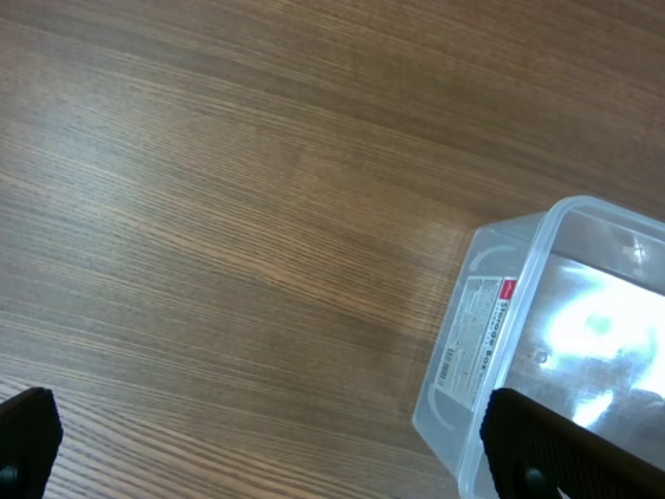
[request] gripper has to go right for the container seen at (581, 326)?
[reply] Yep
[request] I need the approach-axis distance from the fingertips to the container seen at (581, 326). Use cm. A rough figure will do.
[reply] 22 cm
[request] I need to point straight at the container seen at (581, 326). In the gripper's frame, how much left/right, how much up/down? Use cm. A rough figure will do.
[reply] 24 cm right, then 13 cm down
